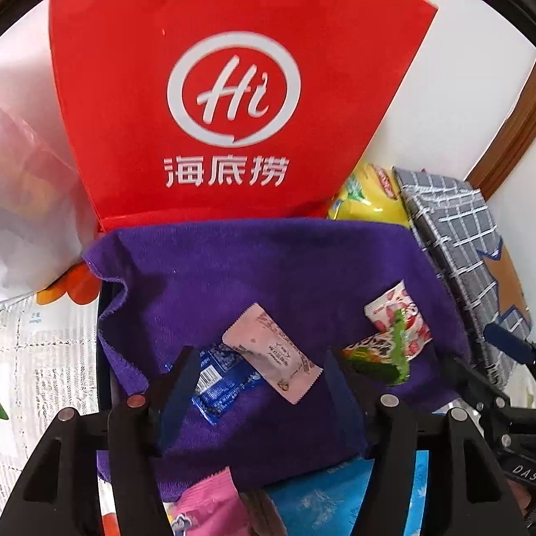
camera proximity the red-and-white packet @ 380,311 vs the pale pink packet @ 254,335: the pale pink packet
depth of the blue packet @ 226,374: 17.0 centimeters
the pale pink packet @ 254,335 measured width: 3.4 centimeters
